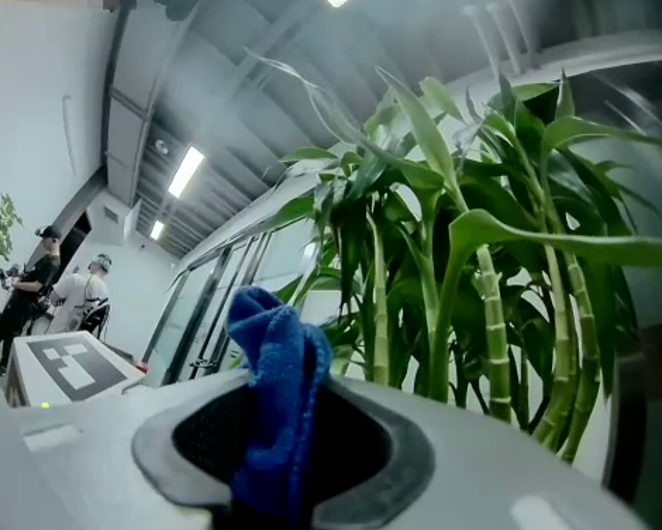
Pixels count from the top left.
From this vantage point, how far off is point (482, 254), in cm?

16 centimetres

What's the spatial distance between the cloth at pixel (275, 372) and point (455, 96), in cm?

190 centimetres

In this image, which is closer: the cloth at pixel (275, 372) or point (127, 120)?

The cloth at pixel (275, 372)

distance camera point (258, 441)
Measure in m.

0.07 metres

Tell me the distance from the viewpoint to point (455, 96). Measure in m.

1.20 metres

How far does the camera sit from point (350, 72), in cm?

147 centimetres

